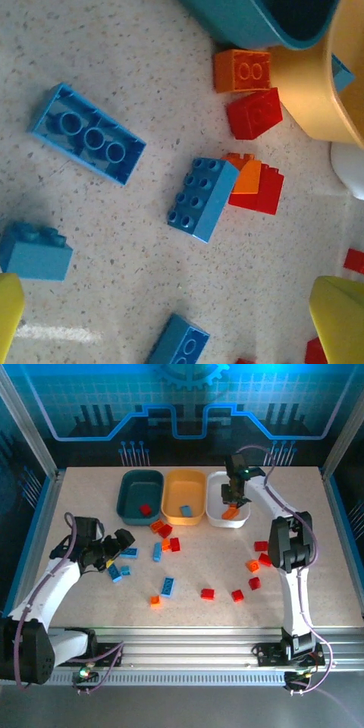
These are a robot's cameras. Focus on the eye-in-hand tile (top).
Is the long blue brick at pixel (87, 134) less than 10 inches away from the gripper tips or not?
yes
